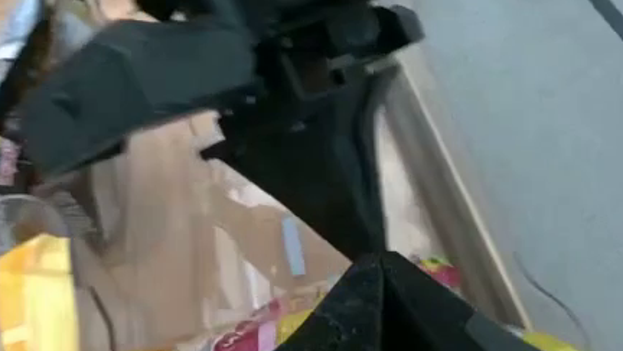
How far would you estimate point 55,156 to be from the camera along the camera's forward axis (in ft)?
0.36

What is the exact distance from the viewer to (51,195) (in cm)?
21.4

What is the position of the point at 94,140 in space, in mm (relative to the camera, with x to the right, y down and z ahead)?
(-48, -8, 105)

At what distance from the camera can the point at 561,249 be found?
1.14 meters

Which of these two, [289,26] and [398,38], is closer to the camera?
[289,26]

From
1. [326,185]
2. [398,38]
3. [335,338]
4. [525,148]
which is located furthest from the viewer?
[525,148]

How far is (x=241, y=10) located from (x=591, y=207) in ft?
4.27

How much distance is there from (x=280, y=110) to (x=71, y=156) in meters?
0.06

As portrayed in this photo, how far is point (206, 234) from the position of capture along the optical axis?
304 mm

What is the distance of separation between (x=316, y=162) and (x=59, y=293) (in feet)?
0.35

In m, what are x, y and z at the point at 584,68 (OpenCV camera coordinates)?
(0.871, -0.340, 1.456)

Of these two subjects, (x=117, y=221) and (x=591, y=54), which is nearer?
(x=117, y=221)

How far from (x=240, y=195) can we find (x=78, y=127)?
214mm

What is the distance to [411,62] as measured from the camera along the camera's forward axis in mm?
345

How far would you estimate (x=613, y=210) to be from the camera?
3.897ft

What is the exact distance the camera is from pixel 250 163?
17.6cm

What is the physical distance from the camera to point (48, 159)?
11.2cm

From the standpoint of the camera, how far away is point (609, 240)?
1.14m

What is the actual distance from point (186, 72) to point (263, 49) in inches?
1.82

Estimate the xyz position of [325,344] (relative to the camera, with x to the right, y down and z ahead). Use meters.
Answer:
(0.002, 0.023, 0.062)

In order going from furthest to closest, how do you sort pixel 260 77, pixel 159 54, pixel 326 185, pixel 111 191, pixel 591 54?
pixel 591 54
pixel 111 191
pixel 326 185
pixel 260 77
pixel 159 54

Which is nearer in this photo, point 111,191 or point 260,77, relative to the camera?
point 260,77

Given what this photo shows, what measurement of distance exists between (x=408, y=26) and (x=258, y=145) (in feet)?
0.31
